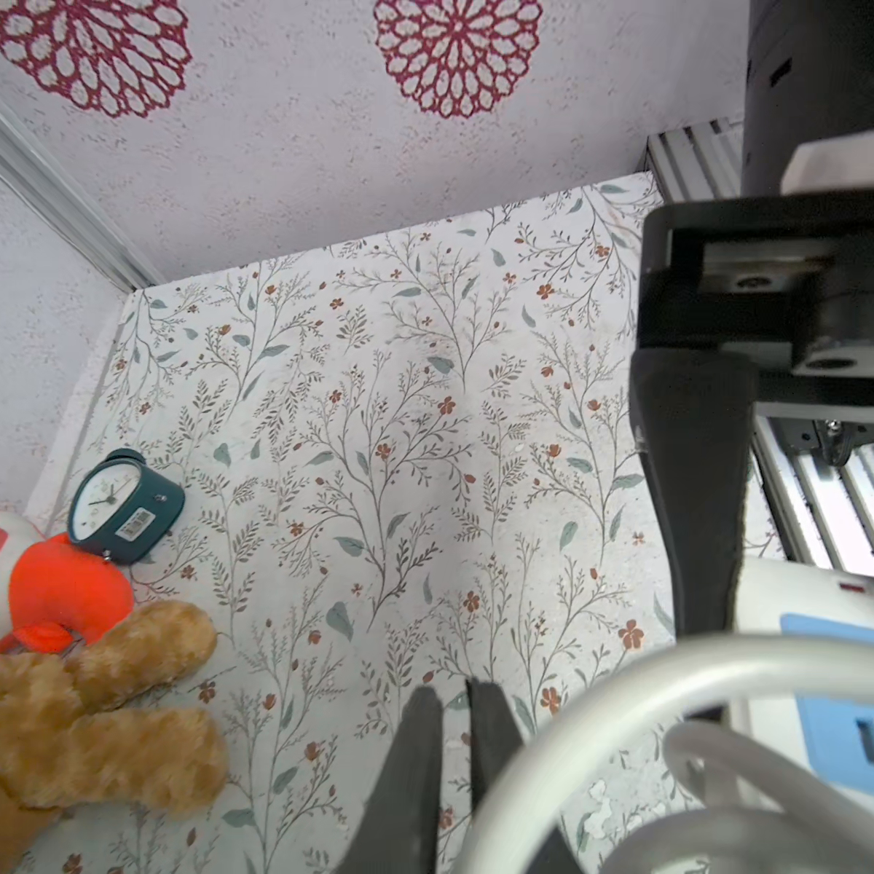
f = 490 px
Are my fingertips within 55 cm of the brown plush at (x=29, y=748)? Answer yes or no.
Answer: Yes.
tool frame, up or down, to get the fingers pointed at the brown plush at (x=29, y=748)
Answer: Down.
